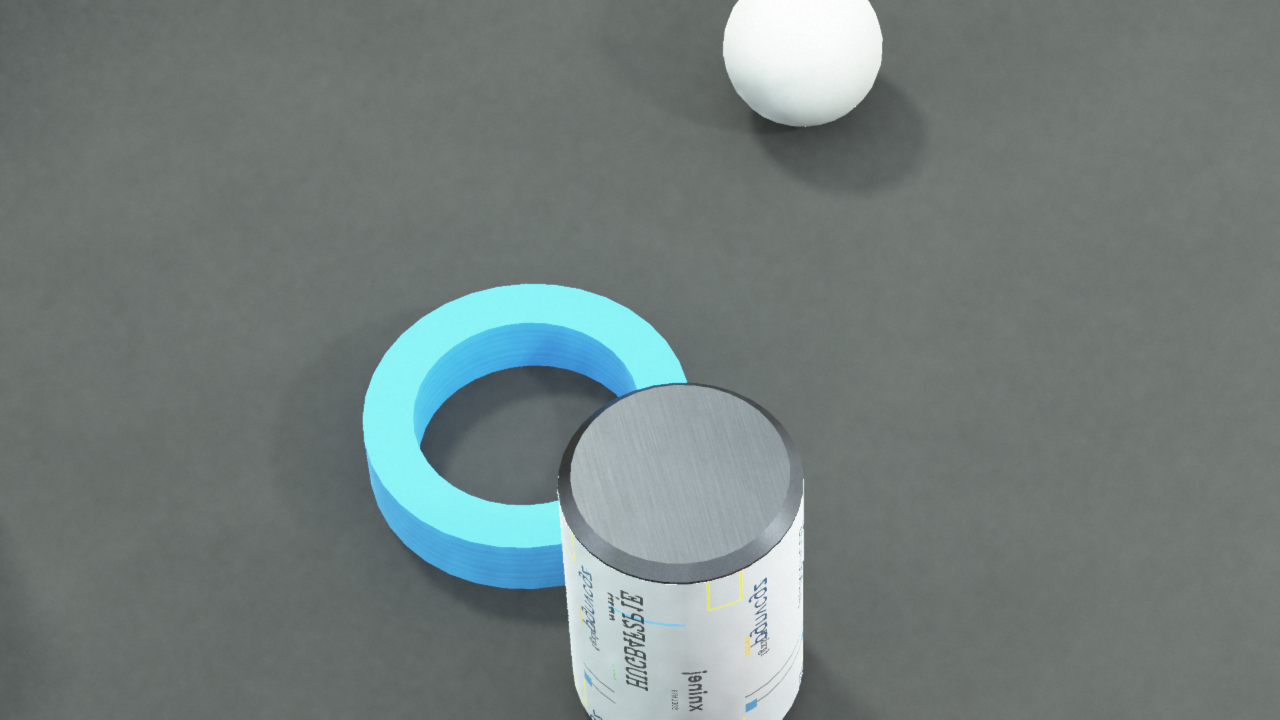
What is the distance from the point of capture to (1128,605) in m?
1.210

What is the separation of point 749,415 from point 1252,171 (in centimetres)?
28.2

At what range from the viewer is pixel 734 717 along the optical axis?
45.60 inches

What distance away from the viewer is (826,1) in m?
1.301

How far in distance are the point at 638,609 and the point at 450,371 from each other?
180 mm

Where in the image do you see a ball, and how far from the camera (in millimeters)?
(802, 57), 1297 millimeters

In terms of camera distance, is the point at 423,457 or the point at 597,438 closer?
the point at 597,438

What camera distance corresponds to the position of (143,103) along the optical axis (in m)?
1.357

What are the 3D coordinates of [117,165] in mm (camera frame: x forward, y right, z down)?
(1339, -189, -70)

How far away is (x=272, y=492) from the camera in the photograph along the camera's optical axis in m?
1.249

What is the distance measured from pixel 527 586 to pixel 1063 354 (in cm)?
20.5

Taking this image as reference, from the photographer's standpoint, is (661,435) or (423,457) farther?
(423,457)

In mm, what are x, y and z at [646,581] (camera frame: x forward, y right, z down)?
(1095, 2, 65)

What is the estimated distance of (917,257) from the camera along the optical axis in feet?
4.269

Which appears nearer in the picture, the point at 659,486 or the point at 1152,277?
the point at 659,486

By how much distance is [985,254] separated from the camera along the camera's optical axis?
130.1 centimetres

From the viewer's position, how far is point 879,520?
1234mm

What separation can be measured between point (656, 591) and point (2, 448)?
0.279m
